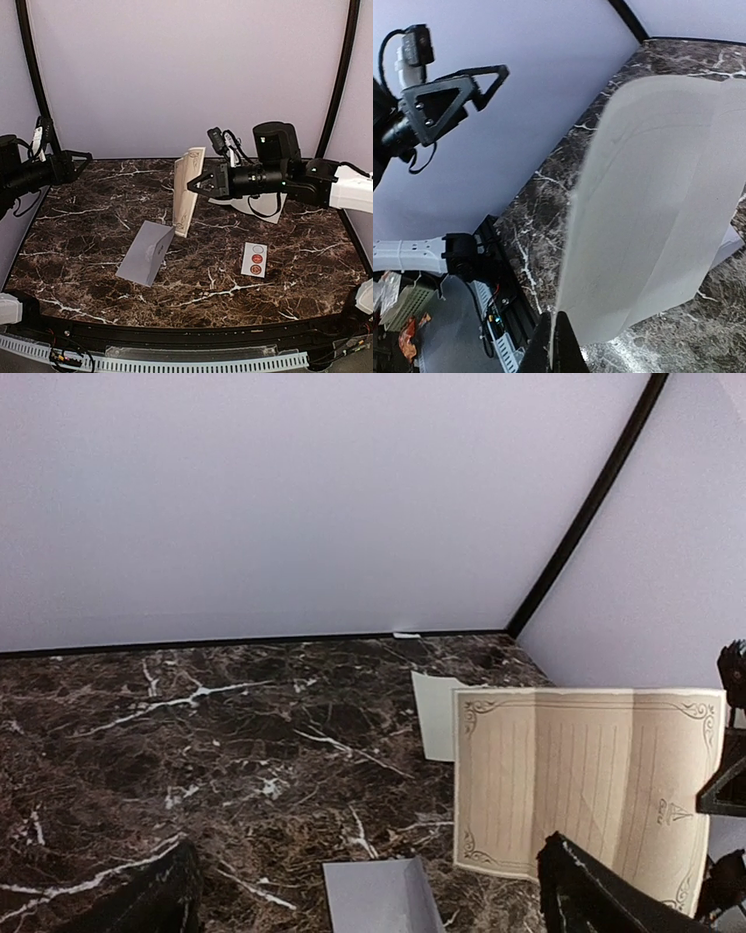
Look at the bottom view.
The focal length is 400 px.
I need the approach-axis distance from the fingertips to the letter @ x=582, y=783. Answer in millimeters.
Close to 128 millimeters.
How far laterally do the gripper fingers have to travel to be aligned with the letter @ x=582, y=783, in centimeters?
About 15.5 centimeters to the right.
